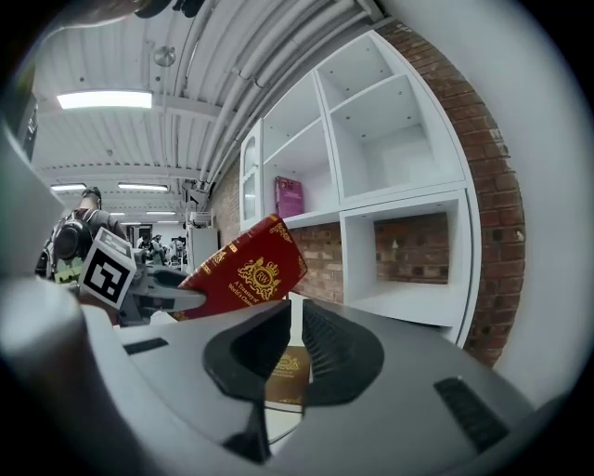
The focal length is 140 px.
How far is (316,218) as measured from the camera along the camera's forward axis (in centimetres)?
48.3

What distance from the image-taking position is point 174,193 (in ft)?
10.152

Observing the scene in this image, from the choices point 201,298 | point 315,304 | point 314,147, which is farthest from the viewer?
point 314,147

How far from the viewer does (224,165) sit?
2269 mm

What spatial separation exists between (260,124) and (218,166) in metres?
2.015

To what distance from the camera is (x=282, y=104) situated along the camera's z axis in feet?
1.859

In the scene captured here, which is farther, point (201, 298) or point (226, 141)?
point (226, 141)

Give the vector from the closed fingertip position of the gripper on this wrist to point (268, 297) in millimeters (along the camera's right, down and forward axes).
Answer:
(-49, 72, 156)

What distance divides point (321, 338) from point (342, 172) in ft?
1.259

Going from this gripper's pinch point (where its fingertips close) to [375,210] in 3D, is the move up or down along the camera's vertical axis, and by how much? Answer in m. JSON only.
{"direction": "up", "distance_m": 0.108}

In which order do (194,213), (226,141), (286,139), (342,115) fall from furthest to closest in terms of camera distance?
(194,213) → (226,141) → (286,139) → (342,115)

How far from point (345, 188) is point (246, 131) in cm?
178.2

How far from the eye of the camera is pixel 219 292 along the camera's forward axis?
0.219 m

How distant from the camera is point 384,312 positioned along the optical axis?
10.57 inches

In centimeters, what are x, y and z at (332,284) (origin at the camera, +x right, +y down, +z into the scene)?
(19.7, 26.9, 73.6)

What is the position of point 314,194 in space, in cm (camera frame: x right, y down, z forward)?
(9.2, -21.5, 73.1)

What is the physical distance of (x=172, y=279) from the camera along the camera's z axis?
212 millimetres

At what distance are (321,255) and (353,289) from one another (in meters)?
0.427

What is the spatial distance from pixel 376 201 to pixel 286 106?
699 millimetres

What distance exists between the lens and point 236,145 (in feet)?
5.544

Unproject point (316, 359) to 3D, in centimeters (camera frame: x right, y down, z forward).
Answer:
(1.4, 9.2, 8.4)

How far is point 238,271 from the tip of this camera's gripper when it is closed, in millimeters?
165

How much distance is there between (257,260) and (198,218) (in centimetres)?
344.0

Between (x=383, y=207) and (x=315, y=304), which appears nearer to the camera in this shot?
(x=315, y=304)

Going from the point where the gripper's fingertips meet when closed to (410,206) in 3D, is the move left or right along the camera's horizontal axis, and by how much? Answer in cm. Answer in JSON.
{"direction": "right", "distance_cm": 24.4}

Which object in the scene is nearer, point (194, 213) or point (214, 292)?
point (214, 292)

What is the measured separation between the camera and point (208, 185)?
110.12 inches
